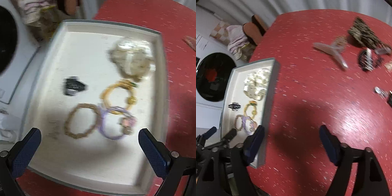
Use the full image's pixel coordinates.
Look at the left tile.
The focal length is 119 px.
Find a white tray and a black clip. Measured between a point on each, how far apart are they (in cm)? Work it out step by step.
White tray: at (164, 83), depth ≈ 16.0 cm
Black clip: at (74, 87), depth ≈ 17.8 cm
Offset in the image plane ≈ 14.1 cm
Depth offset = 17.8 - 16.0 = 1.8 cm
Straight-line distance = sqrt(offset in the image plane^2 + depth offset^2) = sqrt(14.1^2 + 1.8^2) = 14.2 cm
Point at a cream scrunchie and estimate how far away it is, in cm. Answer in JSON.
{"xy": [132, 58], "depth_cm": 16.3}
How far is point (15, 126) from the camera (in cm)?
72.7
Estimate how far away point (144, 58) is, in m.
0.141
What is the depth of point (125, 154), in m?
0.159
